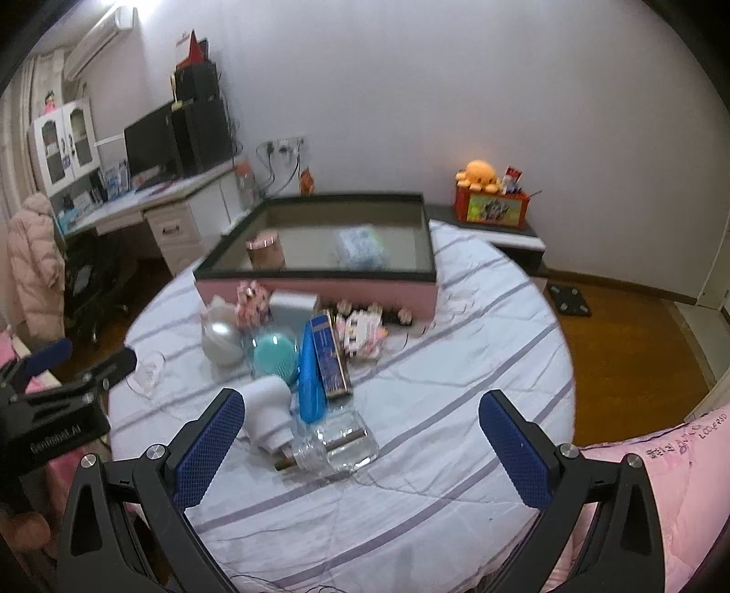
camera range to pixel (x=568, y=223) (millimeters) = 1222
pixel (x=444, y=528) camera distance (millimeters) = 140
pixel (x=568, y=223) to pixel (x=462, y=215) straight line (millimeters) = 735
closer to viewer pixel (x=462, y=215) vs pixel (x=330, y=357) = pixel (x=330, y=357)
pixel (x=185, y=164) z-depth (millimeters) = 1001
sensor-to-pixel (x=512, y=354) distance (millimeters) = 245
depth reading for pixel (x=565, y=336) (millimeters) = 1127
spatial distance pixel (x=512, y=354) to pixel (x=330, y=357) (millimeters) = 175
